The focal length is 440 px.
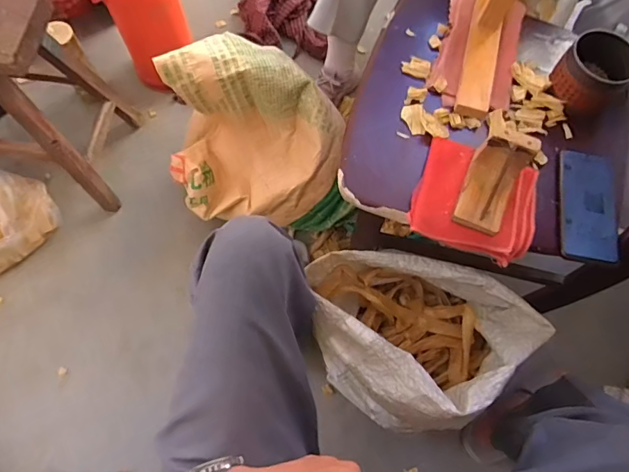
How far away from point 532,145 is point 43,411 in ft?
3.29

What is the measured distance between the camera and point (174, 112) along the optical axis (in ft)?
3.81

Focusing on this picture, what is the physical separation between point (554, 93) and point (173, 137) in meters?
0.86

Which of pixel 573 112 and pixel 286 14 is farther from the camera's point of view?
pixel 286 14

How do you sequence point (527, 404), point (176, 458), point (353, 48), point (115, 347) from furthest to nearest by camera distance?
point (353, 48), point (115, 347), point (527, 404), point (176, 458)

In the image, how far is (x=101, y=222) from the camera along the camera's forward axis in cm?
105.4

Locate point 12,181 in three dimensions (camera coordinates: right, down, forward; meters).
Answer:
(-0.656, -0.120, 0.989)

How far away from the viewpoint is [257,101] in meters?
0.80

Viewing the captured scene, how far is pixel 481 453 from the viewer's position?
0.85 metres

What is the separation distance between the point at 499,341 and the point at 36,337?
91.8 centimetres

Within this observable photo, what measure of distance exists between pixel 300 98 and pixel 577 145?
0.46 m

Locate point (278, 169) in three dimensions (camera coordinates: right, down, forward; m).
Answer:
(-0.071, -0.133, 0.887)

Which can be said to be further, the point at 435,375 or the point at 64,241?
the point at 64,241

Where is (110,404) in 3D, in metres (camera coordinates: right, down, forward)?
(-0.412, 0.342, 0.906)

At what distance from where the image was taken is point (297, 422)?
20.99 inches

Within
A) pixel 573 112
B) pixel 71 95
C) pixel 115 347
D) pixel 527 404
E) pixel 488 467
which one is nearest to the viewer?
pixel 573 112

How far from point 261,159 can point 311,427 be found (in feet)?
1.84

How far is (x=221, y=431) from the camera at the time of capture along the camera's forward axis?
0.47 m

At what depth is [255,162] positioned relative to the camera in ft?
3.10

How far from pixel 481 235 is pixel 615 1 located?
0.58 m

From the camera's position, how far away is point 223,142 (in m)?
1.00

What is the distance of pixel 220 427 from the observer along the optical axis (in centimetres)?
47.1

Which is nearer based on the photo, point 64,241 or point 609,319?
point 609,319
